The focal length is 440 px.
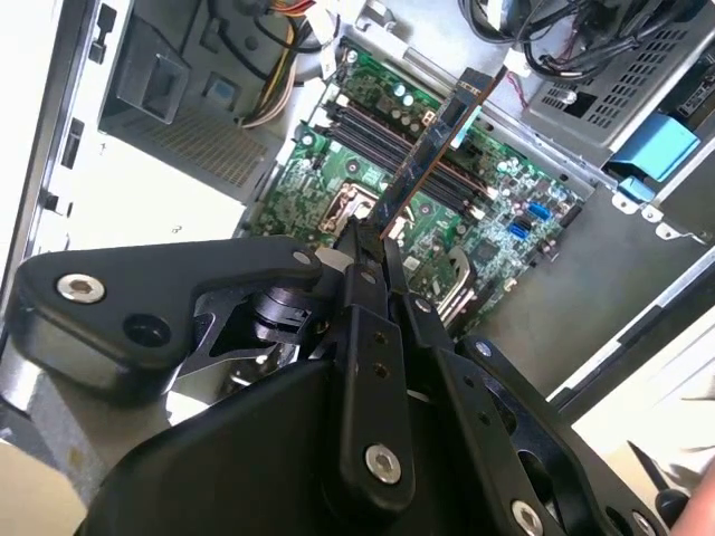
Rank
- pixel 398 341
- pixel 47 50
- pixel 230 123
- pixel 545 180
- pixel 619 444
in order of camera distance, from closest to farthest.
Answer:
pixel 398 341, pixel 47 50, pixel 230 123, pixel 545 180, pixel 619 444

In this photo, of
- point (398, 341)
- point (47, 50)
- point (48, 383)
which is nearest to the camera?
point (48, 383)

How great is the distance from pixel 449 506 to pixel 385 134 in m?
0.32

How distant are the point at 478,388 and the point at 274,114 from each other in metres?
0.31

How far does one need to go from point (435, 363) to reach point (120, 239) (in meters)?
0.22

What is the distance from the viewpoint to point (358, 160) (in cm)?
37.3

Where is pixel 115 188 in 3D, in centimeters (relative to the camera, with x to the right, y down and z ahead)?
(-12.9, -4.2, 23.5)

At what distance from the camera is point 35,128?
0.21 m

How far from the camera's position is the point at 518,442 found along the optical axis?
0.322ft

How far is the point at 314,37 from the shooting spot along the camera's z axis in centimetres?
33.8

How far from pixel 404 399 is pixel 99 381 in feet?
0.16

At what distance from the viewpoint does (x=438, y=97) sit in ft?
1.17

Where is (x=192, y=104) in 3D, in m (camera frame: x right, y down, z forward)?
(-0.123, -0.122, 0.330)

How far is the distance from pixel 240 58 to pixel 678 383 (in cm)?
60.6

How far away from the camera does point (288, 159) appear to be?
0.37 meters

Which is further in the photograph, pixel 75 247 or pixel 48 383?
pixel 75 247

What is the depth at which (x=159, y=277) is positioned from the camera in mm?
78

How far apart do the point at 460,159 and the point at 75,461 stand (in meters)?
0.36

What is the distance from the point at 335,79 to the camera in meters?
0.34

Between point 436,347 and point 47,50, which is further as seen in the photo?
point 47,50

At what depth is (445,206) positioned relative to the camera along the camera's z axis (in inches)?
15.20

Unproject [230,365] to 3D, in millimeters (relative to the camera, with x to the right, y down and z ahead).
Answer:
(-91, 71, 320)

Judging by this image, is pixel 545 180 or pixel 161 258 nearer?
pixel 161 258
